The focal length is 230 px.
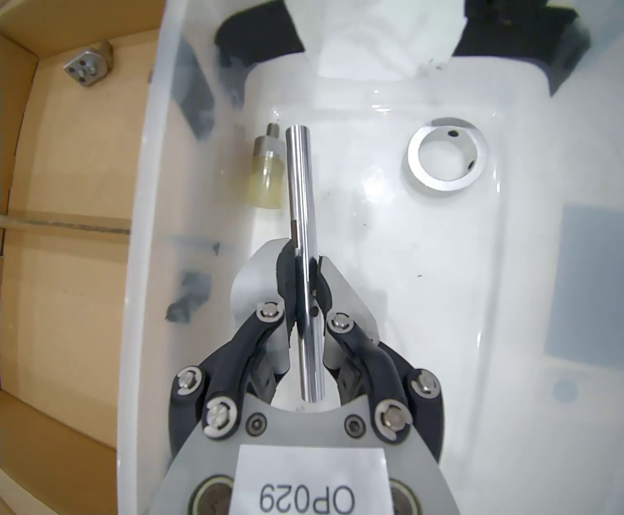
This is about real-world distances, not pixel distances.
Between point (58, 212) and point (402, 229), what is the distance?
1.094 feet

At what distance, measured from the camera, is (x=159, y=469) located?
113 millimetres

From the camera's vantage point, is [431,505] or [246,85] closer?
[431,505]

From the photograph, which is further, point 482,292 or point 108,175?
point 108,175

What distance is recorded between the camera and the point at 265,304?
0.300ft

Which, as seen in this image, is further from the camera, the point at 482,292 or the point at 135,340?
the point at 482,292

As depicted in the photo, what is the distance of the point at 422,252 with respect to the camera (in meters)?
0.161

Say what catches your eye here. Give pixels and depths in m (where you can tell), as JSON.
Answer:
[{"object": "metal ring", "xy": [419, 171]}, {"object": "tray wall", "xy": [142, 195], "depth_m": 0.097}, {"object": "polished steel rod", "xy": [300, 195], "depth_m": 0.124}, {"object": "threaded stud", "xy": [266, 176], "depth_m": 0.173}]

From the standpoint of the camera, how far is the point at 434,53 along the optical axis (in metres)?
0.161

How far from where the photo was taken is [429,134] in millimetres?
149

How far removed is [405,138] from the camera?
6.46 inches

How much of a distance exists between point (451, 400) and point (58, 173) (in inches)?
16.45

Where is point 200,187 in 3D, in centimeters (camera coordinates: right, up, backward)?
(-5.7, 4.2, -12.8)

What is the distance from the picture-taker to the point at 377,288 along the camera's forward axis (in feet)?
0.544

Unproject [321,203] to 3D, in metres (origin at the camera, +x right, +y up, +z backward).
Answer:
(0.013, 0.044, -0.175)

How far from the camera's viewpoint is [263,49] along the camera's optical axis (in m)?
0.133

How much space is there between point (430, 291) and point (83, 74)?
1.243 ft

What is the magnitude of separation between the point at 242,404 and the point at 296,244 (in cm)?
7.9
